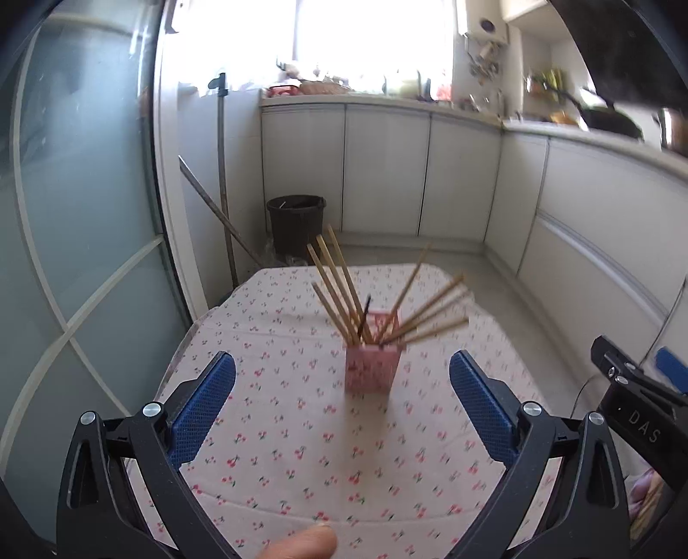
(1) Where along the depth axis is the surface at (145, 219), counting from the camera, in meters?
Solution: 0.340 m
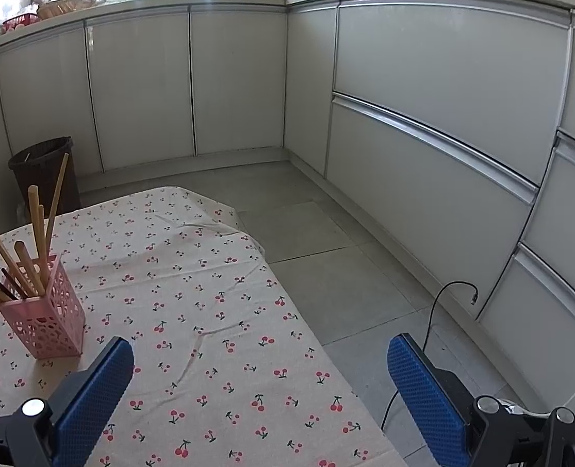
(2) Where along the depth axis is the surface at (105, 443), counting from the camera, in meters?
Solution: 0.212 m
